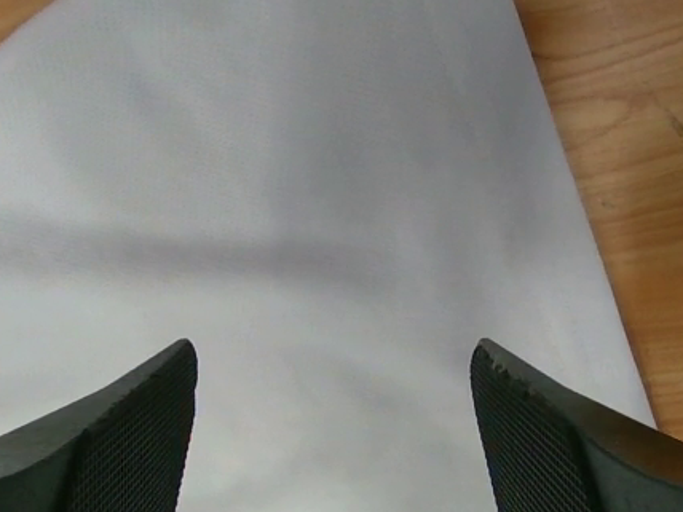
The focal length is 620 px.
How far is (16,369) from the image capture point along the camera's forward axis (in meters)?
0.222

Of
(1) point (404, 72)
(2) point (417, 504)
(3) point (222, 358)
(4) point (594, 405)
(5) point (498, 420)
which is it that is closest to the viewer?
(4) point (594, 405)

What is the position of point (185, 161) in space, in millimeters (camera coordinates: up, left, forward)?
(26, 43, 172)

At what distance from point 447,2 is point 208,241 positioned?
0.305 ft

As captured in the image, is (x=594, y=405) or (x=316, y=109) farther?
(x=316, y=109)

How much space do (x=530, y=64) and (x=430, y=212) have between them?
0.045 metres

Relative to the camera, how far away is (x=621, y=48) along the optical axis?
14.2 centimetres

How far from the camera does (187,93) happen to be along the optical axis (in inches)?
6.40

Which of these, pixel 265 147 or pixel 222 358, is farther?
pixel 222 358

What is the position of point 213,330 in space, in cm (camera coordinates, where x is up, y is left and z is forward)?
(-2.4, 4.2, 20.0)

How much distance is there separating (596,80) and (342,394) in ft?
0.397

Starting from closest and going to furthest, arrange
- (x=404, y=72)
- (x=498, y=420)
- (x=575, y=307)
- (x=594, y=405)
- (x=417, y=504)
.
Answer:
(x=594, y=405)
(x=498, y=420)
(x=404, y=72)
(x=575, y=307)
(x=417, y=504)

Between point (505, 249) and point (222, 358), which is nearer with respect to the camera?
point (505, 249)

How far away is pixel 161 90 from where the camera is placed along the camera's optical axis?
16.3cm

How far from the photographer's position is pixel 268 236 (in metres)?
0.180

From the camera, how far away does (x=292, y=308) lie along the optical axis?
0.191 meters

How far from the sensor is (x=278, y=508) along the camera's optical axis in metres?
0.237

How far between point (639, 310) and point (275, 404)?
119 millimetres

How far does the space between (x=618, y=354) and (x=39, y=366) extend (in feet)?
0.638

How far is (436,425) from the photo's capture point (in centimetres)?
20.5

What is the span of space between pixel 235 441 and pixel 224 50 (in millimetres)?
137

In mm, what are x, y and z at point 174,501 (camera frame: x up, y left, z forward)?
(-51, 35, 127)

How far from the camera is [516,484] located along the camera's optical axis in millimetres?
114
